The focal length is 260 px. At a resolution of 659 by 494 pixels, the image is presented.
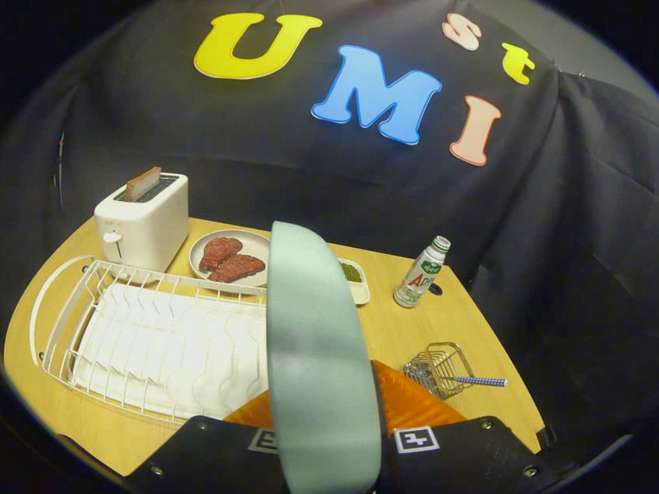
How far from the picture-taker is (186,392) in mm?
247

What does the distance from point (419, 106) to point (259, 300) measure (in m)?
0.77

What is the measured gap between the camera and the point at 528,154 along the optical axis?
76.3cm

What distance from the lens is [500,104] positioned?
66.0 cm

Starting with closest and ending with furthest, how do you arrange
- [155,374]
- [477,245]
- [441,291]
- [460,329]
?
1. [155,374]
2. [460,329]
3. [441,291]
4. [477,245]

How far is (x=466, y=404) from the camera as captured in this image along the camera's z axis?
0.32 meters

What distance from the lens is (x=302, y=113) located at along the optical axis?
618 mm

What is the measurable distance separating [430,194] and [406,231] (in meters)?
0.18

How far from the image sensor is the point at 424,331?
493 millimetres

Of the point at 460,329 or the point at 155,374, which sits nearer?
the point at 155,374

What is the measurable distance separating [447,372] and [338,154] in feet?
2.26

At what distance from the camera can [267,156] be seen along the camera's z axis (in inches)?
26.27

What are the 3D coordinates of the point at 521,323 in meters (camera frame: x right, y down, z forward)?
(0.727, 0.324, 0.729)

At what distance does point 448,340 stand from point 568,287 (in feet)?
1.93

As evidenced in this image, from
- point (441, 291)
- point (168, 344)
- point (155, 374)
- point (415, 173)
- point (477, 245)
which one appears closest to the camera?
point (155, 374)

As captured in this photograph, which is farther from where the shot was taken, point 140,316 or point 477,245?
point 477,245

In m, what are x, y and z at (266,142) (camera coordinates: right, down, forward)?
(-0.180, -0.337, 0.644)

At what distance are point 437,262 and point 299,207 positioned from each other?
1.510ft

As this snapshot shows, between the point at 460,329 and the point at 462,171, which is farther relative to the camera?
the point at 462,171

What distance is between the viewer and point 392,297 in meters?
0.58

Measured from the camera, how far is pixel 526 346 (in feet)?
2.21

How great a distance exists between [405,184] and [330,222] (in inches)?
11.49

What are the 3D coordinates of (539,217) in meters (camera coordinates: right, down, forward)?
(0.808, -0.152, 0.743)
